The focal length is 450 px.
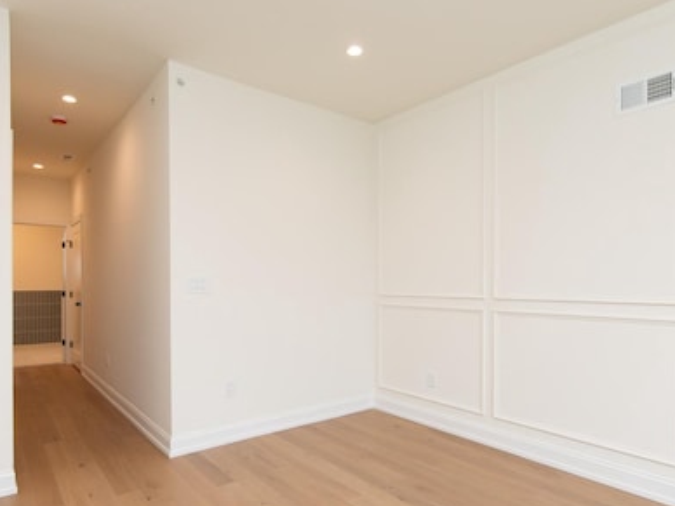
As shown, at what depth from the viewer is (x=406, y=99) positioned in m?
3.85

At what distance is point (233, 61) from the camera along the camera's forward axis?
3.14 m

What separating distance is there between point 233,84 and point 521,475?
10.9 feet

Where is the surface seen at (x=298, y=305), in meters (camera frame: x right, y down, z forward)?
(-0.34, 0.45, 3.70)

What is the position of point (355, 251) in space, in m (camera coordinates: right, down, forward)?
(0.16, 0.00, 4.15)

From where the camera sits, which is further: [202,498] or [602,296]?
[602,296]

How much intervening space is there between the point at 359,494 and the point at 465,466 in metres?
0.80

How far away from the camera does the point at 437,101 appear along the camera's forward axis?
3781mm

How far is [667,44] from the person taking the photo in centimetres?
259

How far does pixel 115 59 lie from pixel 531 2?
260 centimetres

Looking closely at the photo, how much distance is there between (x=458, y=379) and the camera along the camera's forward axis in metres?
3.46

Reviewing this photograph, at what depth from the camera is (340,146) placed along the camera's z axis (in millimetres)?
4100

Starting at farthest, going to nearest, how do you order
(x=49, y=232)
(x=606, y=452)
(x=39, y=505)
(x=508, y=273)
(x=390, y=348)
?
1. (x=49, y=232)
2. (x=390, y=348)
3. (x=508, y=273)
4. (x=606, y=452)
5. (x=39, y=505)

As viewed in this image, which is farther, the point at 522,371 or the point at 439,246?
the point at 439,246

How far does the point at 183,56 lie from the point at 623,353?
3.32 metres

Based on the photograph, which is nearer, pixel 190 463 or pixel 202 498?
pixel 202 498

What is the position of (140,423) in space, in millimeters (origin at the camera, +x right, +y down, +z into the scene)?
(-1590, 1378, 3404)

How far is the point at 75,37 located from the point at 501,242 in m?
3.08

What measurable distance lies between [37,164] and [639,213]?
6159 mm

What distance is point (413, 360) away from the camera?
151 inches

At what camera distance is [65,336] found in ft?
21.1

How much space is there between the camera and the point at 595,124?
283 cm

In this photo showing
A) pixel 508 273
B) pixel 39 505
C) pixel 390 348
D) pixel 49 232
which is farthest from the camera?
pixel 49 232
